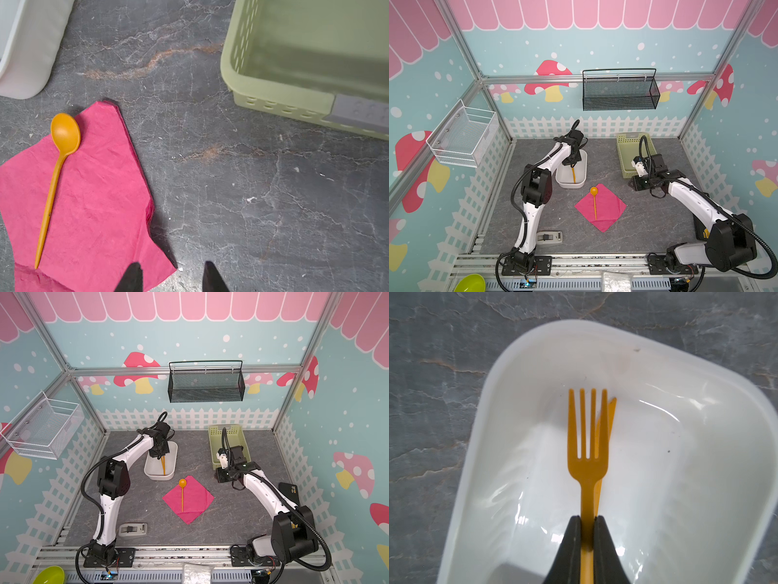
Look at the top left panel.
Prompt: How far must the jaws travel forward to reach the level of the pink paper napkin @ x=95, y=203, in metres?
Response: Roughly 0.135 m.

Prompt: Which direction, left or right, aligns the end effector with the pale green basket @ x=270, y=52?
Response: Right.

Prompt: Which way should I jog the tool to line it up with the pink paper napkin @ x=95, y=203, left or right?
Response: Left.

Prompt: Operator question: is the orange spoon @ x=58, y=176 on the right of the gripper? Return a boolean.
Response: False

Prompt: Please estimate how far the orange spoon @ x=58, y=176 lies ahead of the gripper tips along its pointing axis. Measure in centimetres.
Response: Roughly 15.8 cm.

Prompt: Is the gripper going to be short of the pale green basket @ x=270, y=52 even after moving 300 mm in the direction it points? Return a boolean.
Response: False

